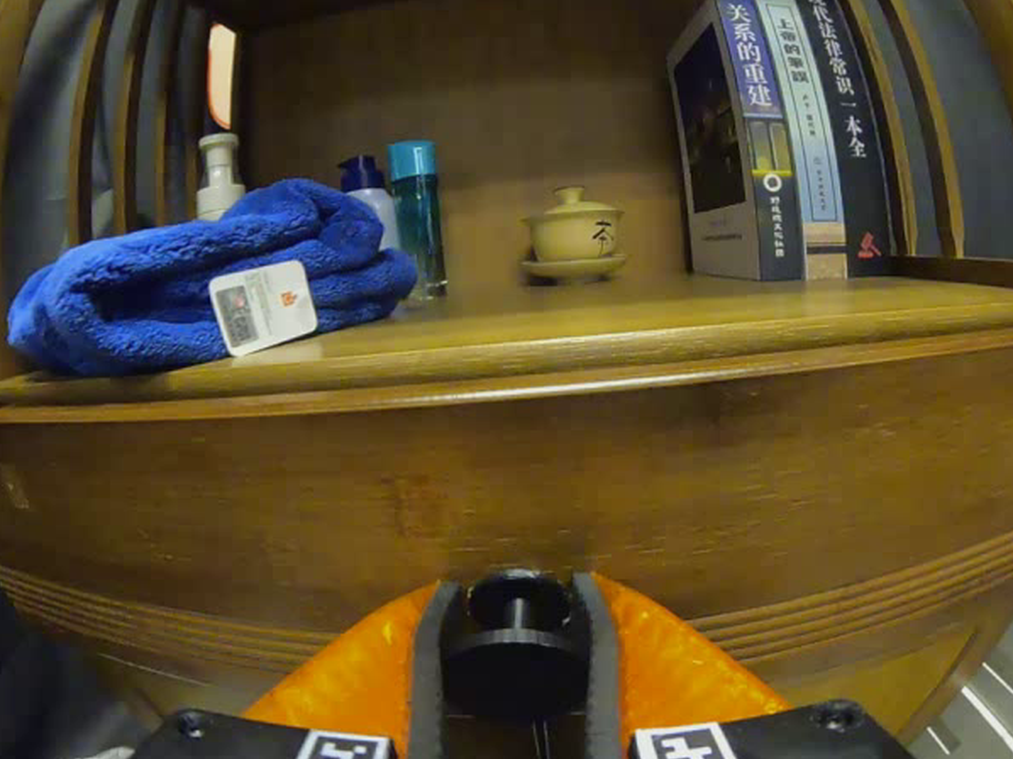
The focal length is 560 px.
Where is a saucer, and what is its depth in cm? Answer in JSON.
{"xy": [566, 270], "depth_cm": 45.9}
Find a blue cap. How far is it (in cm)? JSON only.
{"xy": [409, 151], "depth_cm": 42.4}
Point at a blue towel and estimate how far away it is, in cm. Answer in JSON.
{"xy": [107, 317], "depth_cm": 16.3}
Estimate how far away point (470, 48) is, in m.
0.49
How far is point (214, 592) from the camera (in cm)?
17.8
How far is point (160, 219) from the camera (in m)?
0.37
